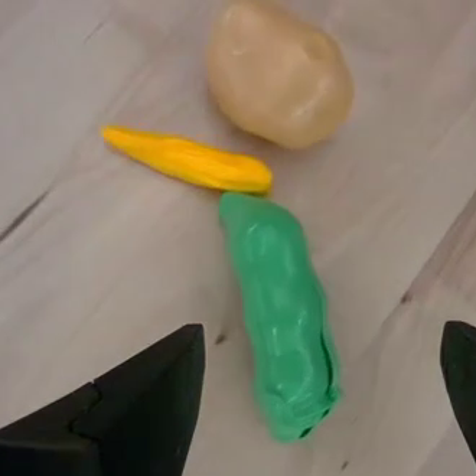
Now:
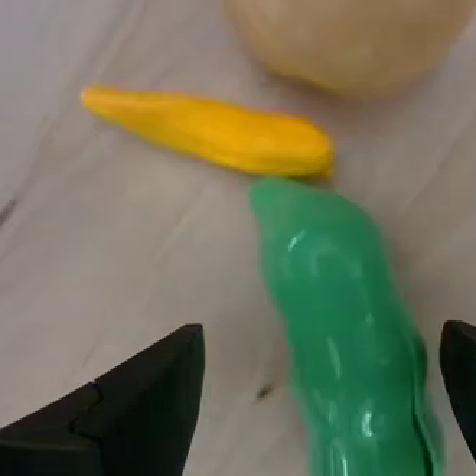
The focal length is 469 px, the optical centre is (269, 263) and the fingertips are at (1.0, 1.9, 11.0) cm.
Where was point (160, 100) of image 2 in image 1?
[163, 138]
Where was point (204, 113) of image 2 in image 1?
[193, 149]
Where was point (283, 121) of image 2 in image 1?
[245, 158]
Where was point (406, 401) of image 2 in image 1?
[317, 326]
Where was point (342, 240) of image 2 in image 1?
[281, 230]
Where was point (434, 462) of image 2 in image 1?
[334, 368]
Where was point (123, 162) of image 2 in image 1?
[126, 178]
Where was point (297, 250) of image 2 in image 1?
[254, 234]
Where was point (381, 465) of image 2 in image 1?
[301, 371]
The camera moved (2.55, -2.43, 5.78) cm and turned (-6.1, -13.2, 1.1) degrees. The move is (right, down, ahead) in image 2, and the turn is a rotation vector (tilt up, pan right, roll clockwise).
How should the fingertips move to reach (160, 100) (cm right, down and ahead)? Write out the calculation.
Match in image 1: (163, 138)
Lens distortion: small
Without the rotation = (163, 138) rotated by (6.1, 13.2, -1.1) degrees = (268, 88)
Parallax in x = 268 − 160 = 108 px
Pixels from centre = 268 − 269 = -1 px
Depth = (focal length × move right − pixels from centre × move ahead) / parallax = (469 × 2.55 − (-1) × 5.78) / 108 = (1195.95 − (-5.78)) / 108 = 1201.73 / 108 = 11.1 cm
Right of the camera = (x − centre x) × depth / focal length = (160 − 269) × 11.1 / 469 = -2.6 cm
Down from the camera = (y − centre y) × depth / focal length = (100 − 263) × 11.1 / 469 = -3.9 cm
Offset = (right, down, depth) − fingertips = (-2.6, -3.9, 11.1) − (1.0, 1.9, 11.0) = (-3.6, -5.8, 0.1) cm
Between the fingers? no
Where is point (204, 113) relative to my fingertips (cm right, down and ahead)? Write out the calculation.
Match in image 1: (193, 149)
Lens distortion: small
Without the rotation = (193, 149) rotated by (6.1, 13.2, -1.1) degrees = (298, 96)
Parallax in x = 298 − 204 = 94 px
Pixels from centre = 298 − 269 = 29 px
Depth = (focal length × move right − pixels from centre × move ahead) / parallax = (469 × 2.55 − 29 × 5.78) / 94 = (1195.95 − 167.62) / 94 = 1028.33 / 94 = 10.9 cm
Right of the camera = (x − centre x) × depth / focal length = (204 − 269) × 10.9 / 469 = -1.5 cm
Down from the camera = (y − centre y) × depth / focal length = (113 − 263) × 10.9 / 469 = -3.5 cm
Offset = (right, down, depth) − fingertips = (-1.5, -3.5, 10.9) − (1.0, 1.9, 11.0) = (-2.5, -5.4, -0.1) cm
Between the fingers? no
